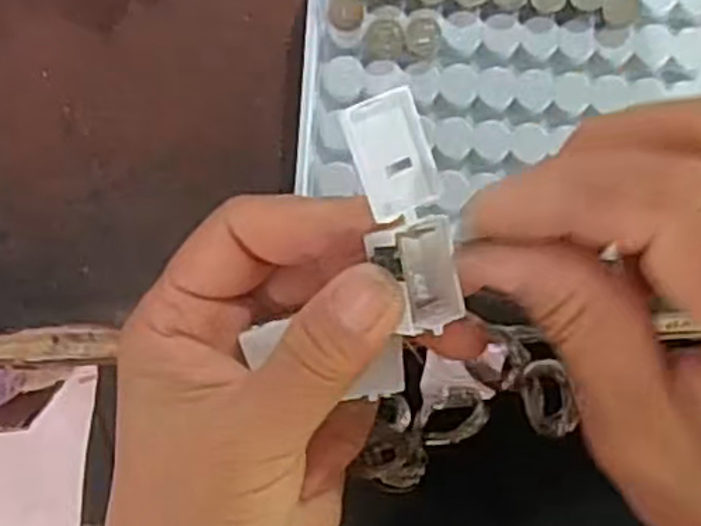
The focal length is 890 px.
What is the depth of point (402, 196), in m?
0.20
